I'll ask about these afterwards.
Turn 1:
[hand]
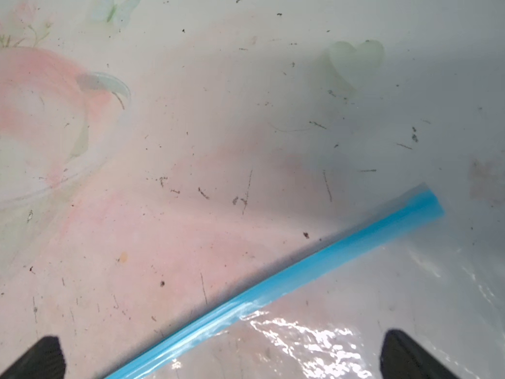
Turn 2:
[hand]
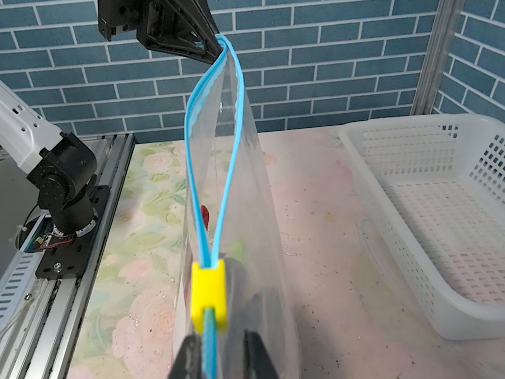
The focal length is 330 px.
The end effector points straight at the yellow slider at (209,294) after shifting 1 millimetre to the left and 28 millimetres up.
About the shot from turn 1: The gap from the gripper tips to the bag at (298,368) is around 112 millimetres.
